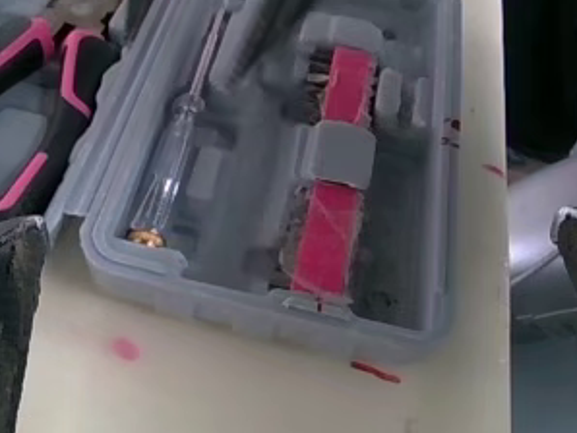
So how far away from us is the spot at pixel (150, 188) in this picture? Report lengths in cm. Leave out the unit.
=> 25.4
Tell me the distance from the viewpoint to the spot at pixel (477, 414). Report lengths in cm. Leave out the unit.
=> 24.3
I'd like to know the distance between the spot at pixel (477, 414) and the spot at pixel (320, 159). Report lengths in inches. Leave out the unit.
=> 3.8
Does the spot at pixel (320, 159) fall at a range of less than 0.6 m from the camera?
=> yes
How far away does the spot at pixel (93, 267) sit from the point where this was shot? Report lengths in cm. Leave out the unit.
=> 22.9
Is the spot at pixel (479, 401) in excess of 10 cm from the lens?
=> yes
